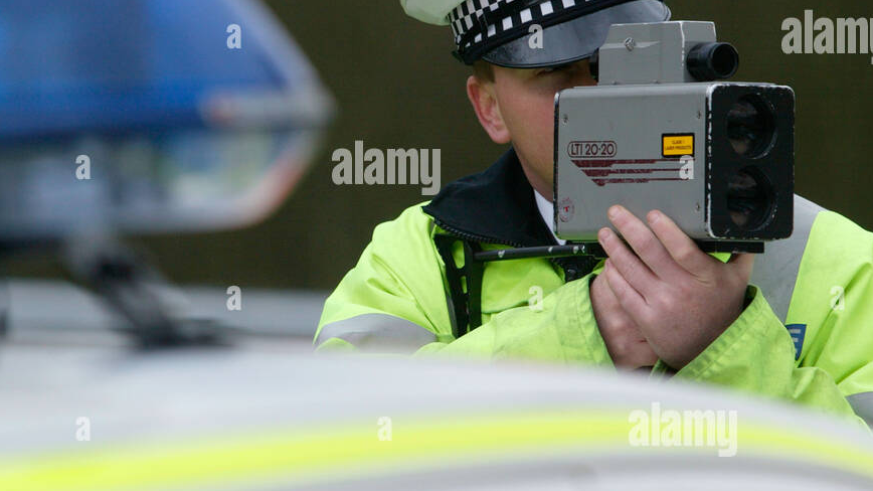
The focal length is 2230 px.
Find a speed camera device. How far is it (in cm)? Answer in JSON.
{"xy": [675, 141], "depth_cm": 198.3}
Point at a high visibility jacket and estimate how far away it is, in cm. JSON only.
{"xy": [550, 312], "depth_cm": 204.4}
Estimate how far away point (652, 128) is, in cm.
200.2
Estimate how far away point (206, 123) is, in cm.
137.7
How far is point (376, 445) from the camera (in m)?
1.409
